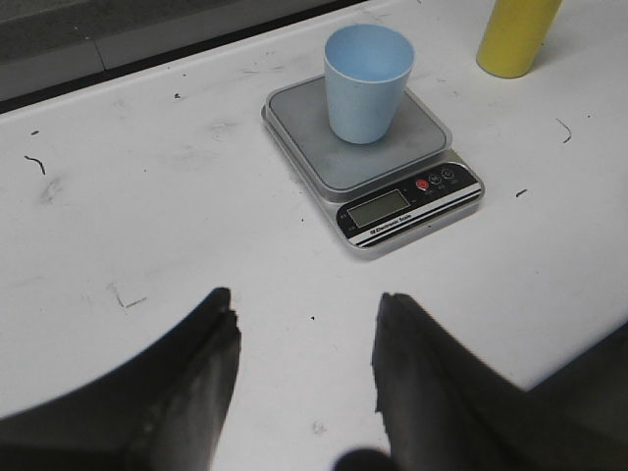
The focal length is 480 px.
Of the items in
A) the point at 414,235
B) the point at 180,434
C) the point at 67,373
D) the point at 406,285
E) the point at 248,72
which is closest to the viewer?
the point at 180,434

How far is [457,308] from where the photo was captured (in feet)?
1.29

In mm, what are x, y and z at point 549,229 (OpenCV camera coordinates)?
(214, 14, 442)

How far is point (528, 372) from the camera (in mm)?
364

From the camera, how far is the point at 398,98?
411 millimetres

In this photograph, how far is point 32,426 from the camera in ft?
0.20

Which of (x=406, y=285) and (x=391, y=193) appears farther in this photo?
(x=391, y=193)

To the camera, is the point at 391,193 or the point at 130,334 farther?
the point at 391,193

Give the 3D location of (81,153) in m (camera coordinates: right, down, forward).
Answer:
(-0.232, -0.060, 0.483)

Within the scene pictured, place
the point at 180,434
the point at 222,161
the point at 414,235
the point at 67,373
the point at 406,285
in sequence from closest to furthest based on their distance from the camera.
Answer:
the point at 180,434, the point at 67,373, the point at 406,285, the point at 414,235, the point at 222,161

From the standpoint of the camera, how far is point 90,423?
6.4cm

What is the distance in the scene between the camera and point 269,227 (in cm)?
43.6

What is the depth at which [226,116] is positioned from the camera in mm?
521

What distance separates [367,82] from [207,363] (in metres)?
0.31

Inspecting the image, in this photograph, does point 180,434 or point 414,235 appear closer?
point 180,434

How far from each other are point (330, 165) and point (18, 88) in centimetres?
34.7

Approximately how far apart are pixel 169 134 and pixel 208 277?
0.18 metres

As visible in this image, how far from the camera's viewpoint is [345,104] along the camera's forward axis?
15.88 inches

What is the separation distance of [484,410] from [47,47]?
21.59 inches

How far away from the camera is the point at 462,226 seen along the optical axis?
0.44 meters

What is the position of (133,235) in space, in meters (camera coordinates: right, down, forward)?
(-0.160, 0.019, 0.428)

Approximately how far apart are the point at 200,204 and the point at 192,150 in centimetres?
7.0

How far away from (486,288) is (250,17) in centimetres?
42.1
